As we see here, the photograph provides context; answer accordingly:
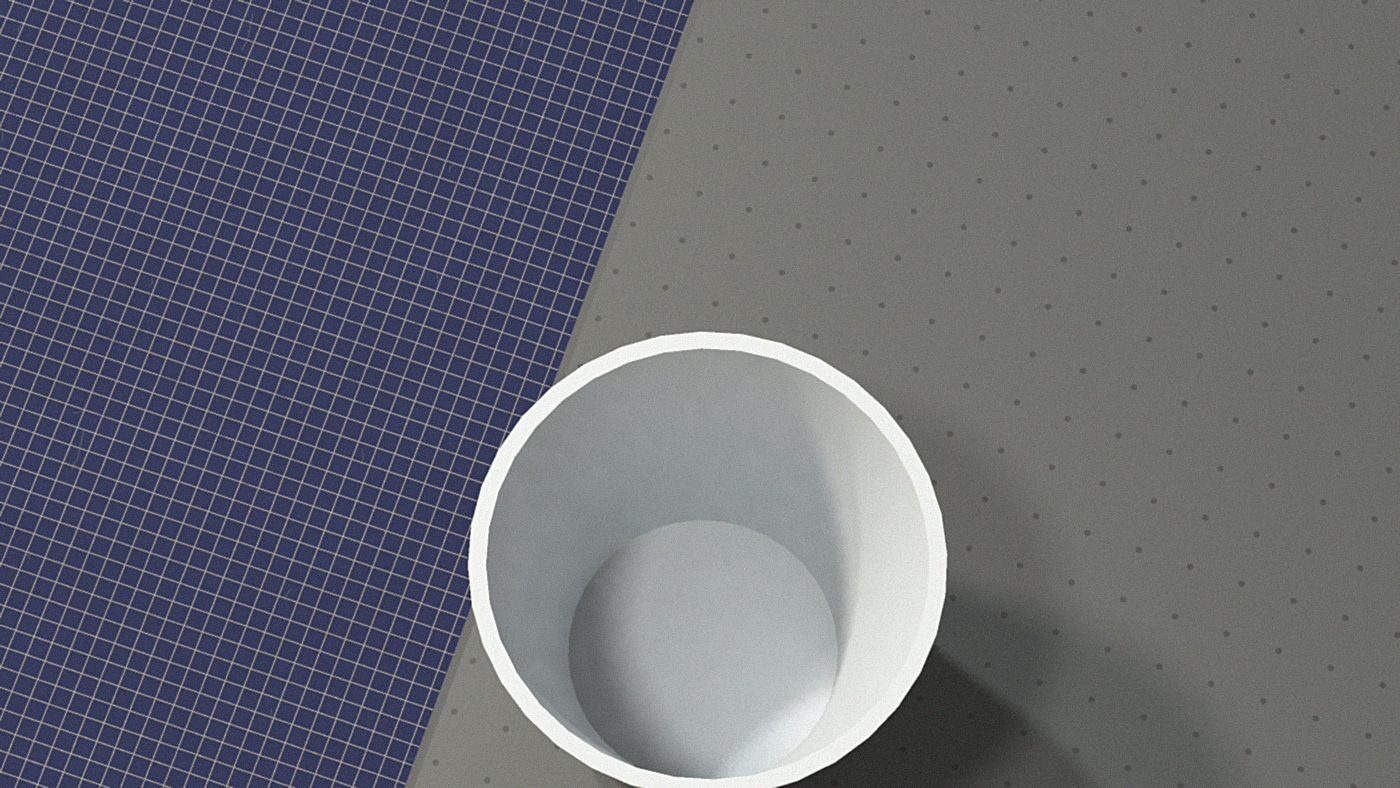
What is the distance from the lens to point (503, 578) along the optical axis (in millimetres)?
626

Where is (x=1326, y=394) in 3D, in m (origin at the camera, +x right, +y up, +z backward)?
(0.124, 0.000, -0.702)

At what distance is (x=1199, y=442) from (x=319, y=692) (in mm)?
844

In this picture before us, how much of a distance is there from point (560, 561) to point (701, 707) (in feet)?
0.14

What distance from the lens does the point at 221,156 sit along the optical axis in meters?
1.56

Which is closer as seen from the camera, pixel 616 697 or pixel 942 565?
pixel 942 565

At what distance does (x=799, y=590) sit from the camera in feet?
2.25

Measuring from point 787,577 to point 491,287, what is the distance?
0.87 m

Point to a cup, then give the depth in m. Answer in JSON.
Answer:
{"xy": [707, 563], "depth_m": 0.687}

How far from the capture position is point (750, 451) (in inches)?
25.93

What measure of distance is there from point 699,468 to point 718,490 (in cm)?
1.0

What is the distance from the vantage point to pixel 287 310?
60.71 inches

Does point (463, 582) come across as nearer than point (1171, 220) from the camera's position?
No

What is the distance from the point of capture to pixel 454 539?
1513 millimetres

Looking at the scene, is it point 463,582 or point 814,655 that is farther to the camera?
point 463,582

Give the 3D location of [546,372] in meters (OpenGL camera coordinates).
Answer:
(-0.066, 0.009, -1.535)

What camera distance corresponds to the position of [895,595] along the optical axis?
2.089 feet

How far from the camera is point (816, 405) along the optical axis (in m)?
0.63
